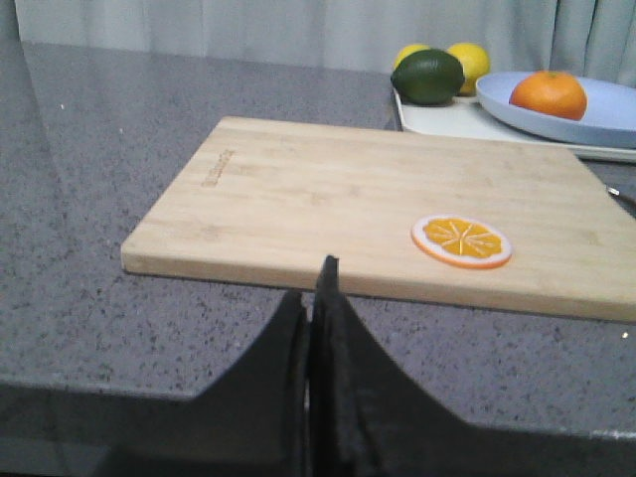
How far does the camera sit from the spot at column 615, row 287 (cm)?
Around 27.0 cm
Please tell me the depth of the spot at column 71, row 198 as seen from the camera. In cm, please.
Around 34.6 cm
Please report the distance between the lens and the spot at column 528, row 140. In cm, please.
Around 51.3 cm
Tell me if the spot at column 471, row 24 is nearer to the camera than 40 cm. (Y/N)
N
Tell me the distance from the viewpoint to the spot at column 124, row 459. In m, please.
Around 0.054 m
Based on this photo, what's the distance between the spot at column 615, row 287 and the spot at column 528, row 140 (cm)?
Around 27.7 cm
